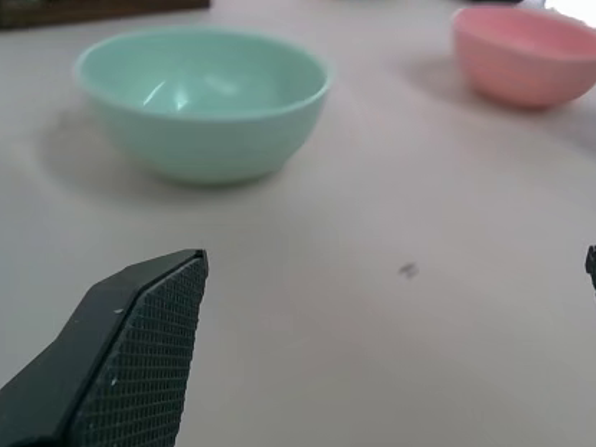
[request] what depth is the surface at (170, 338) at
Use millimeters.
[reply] roughly 86 mm
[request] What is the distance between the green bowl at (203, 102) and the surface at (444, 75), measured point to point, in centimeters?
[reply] roughly 23.1 cm
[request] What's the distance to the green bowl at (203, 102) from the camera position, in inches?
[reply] roughly 14.7 in
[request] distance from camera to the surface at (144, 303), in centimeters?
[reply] roughly 7.7 cm
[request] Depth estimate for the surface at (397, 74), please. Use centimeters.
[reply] roughly 48.8 cm
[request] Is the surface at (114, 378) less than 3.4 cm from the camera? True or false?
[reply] false
